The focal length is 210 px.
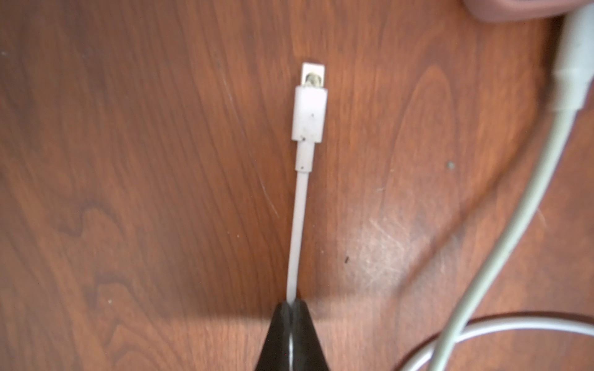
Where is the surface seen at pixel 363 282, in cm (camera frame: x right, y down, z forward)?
(3.1, 3.8, 9.2)

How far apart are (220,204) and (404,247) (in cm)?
7.8

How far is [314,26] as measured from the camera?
0.221 ft

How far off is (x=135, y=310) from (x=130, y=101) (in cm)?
8.6

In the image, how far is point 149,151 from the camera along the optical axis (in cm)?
7.8

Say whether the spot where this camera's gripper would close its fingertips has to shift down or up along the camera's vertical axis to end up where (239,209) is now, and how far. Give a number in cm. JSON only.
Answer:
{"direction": "up", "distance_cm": 4.3}

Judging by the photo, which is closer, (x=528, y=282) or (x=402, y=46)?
(x=402, y=46)

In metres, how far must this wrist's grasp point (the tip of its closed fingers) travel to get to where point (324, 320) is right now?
0.016

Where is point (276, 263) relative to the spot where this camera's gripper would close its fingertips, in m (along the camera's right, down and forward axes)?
(-0.007, -0.021, -0.006)

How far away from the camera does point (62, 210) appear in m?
0.084

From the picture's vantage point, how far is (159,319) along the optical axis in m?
0.097

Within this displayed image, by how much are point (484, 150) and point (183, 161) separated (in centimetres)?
11.2

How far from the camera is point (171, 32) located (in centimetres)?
6.8

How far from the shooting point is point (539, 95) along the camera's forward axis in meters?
0.073

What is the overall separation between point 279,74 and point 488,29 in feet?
0.227

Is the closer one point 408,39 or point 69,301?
point 408,39

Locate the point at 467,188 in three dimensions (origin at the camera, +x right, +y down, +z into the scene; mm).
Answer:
(68, 0, 81)

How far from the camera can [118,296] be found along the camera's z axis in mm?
94

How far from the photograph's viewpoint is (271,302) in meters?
0.094

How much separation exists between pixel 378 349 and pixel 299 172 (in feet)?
0.301

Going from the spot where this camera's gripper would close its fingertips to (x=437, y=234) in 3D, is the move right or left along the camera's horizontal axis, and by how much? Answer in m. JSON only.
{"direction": "right", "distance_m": 0.060}

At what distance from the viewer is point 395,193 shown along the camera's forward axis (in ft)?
0.267

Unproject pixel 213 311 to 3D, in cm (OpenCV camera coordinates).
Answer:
(-3.7, 5.3, 9.6)

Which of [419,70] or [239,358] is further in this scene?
[239,358]
